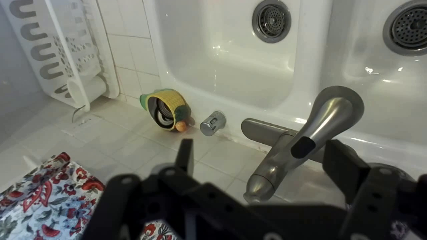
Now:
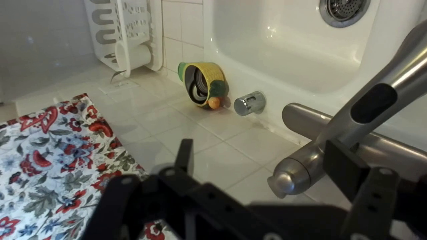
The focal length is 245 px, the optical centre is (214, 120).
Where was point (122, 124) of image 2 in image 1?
[102, 166]
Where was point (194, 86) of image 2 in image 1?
[159, 112]
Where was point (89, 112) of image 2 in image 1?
[79, 174]
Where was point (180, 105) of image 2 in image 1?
[150, 133]
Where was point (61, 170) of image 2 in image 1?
[70, 234]
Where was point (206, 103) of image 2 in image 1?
[174, 128]
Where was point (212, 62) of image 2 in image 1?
[170, 89]
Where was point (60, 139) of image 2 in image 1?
[60, 207]
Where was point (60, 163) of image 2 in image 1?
[67, 228]
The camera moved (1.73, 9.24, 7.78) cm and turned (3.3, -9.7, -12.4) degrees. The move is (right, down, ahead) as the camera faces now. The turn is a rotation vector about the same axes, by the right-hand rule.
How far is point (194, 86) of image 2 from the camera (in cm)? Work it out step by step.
Same point in image 1: (159, 112)
Lens distortion: small
Corrected for the turn = (159, 112) rotated by (-3.3, 9.7, 12.4) degrees = (203, 119)
Disparity in y = 119 - 86 = 33 px
Pixels from centre = 119 - 120 = -1 px
Depth = (focal length * move down - pixels from centre * move ahead) / disparity = (245 * 9.24 - (-1) * 7.78) / 33 = (2263.8 - (-7.78)) / 33 = 2271.58 / 33 = 68.8 cm
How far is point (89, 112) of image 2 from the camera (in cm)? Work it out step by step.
Same point in image 1: (79, 174)
Lens distortion: small
Corrected for the turn = (79, 174) rotated by (-3.3, 9.7, 12.4) degrees = (118, 160)
Disparity in y = 160 - 112 = 48 px
Pixels from centre = 160 - 120 = 40 px
Depth = (focal length * move down - pixels from centre * move ahead) / disparity = (245 * 9.24 - 40 * 7.78) / 48 = (2263.8 - 311.2) / 48 = 1952.6 / 48 = 40.7 cm
